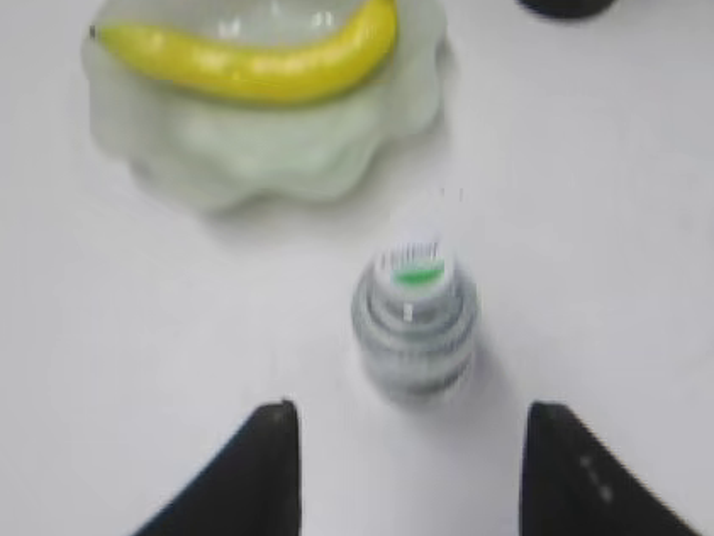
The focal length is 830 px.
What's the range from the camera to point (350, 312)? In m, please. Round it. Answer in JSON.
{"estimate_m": 0.48}
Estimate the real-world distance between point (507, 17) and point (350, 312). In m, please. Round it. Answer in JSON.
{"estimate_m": 0.22}
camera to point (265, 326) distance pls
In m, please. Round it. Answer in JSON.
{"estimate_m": 0.48}
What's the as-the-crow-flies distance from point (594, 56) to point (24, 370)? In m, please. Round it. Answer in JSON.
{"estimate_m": 0.39}
